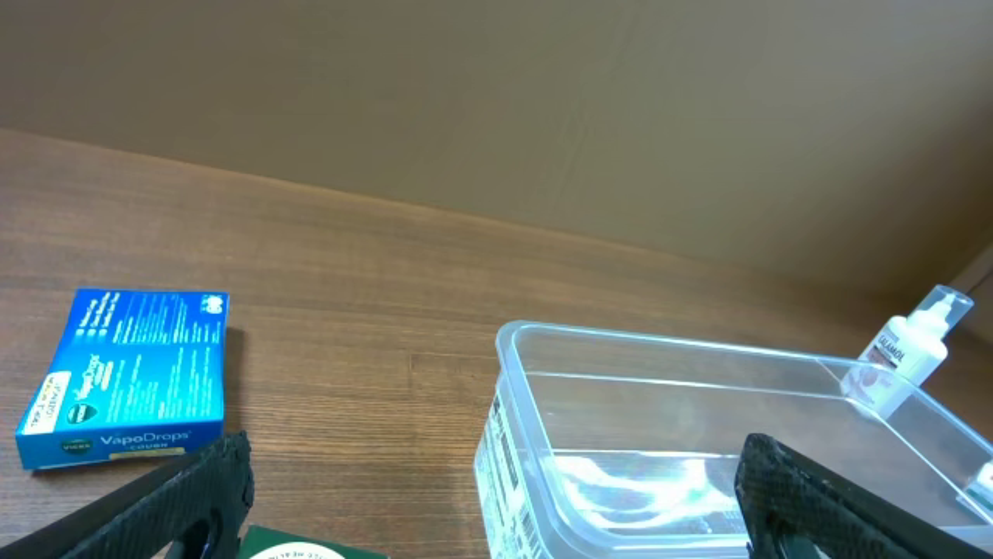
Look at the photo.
> Give the distance from the end effector fingertips to the blue box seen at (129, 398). Report lengths in cm.
About 23.8 centimeters.
> Estimate how far the container seen at (626, 412) sits to the left or right of the gripper tips. Report lengths in cm.
8.7 centimeters to the right.
